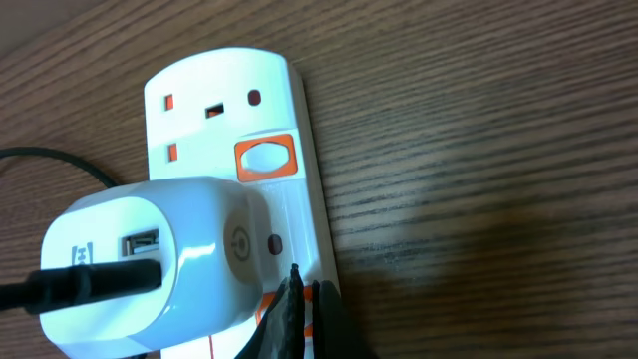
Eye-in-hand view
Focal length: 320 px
How far does the socket @ [285, 214] lie from the point of view of this shot in centimeters? Number only.
11.3
How far does the spot at pixel [406, 38] lie from the point of view of this shot in centimeters? Number only.
13.2
How far does the spot at pixel [155, 230] lie from the point of view of this shot in centimeters? Number only.
8.5
How far does the spot at pixel [205, 314] lie from the point of view of this shot in centimeters? Number only.
8.1
How far does the spot at pixel [317, 44] lie from the point of view of this shot in centimeters? Number only.
14.5
How far does the spot at pixel [205, 151] lie from the point of view of this shot in centimeters? Number only.
12.4
